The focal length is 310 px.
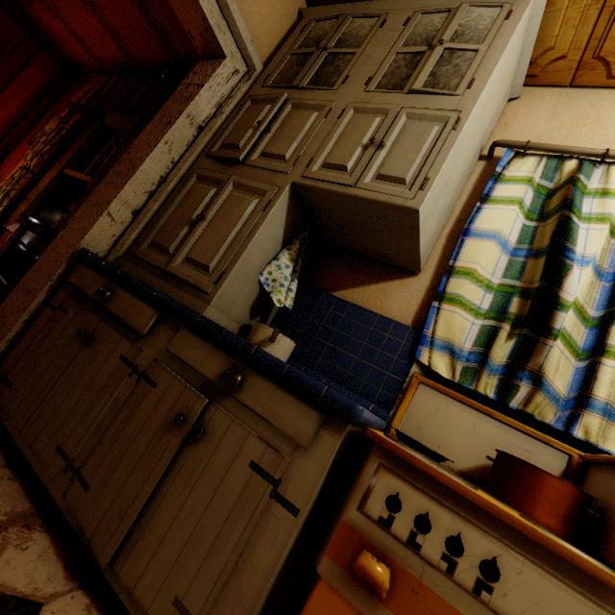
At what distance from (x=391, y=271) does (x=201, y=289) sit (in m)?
0.97

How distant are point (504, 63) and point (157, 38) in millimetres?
3278

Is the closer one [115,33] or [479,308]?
[479,308]

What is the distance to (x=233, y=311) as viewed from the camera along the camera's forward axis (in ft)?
4.72

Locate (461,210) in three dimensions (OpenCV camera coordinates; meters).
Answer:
(0.83, -0.52, 1.65)

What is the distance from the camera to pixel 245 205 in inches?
56.9

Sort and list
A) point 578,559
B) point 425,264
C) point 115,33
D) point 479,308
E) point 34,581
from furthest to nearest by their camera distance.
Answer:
point 115,33
point 425,264
point 479,308
point 34,581
point 578,559

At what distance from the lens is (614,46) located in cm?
151

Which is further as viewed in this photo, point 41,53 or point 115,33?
point 41,53

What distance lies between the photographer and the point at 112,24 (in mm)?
3180

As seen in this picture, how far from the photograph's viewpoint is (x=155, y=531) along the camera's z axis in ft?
2.75

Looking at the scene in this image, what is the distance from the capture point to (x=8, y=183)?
11.0ft

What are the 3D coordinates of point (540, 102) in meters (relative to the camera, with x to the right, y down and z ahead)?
(1.33, -1.17, 1.76)

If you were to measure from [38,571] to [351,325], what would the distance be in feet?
4.45

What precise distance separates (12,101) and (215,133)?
14.1 feet

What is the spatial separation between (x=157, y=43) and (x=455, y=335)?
155 inches

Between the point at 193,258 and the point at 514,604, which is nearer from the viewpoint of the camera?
the point at 514,604

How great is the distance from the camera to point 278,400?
87 cm

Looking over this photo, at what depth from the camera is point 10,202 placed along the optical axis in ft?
11.5

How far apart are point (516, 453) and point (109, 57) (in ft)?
17.8

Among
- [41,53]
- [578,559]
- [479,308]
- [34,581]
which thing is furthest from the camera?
[41,53]

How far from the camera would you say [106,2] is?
2.96 m

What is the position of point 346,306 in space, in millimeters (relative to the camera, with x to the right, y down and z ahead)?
(205, -8, 1617)
